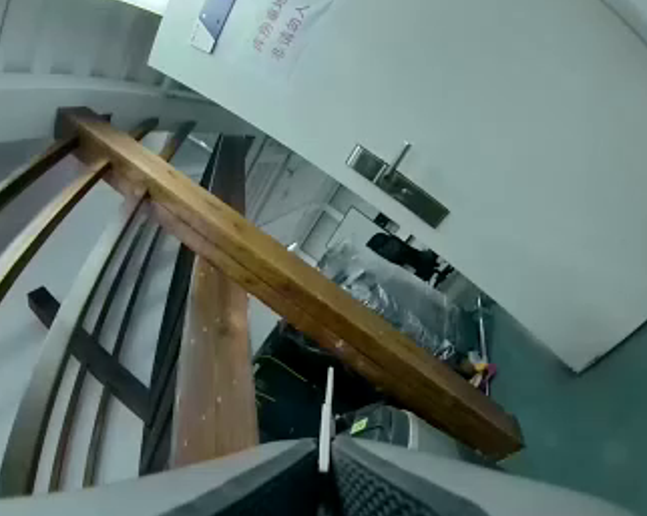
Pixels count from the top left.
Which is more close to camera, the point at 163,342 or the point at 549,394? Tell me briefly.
Going with the point at 549,394.
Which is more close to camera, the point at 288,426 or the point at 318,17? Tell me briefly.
Going with the point at 318,17.
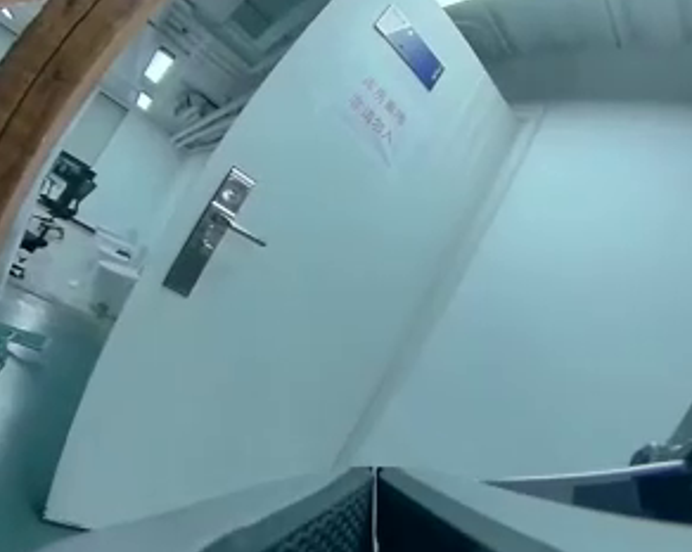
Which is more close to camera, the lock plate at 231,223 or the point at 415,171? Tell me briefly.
Going with the lock plate at 231,223.
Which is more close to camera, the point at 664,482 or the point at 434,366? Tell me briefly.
Going with the point at 664,482.
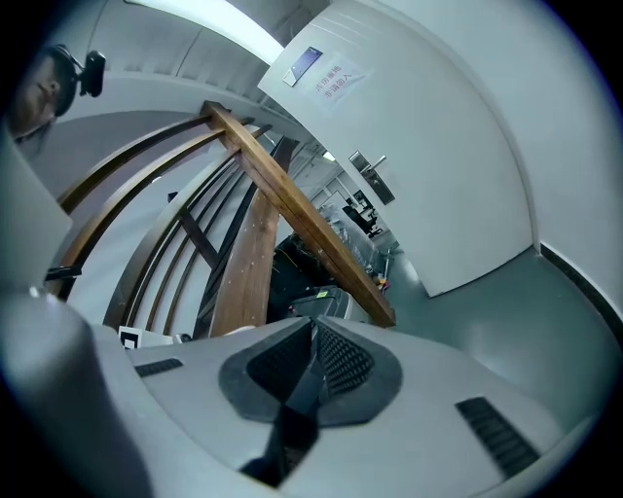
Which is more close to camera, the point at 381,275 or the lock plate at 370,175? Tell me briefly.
Going with the lock plate at 370,175.
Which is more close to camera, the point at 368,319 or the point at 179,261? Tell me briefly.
Going with the point at 368,319.
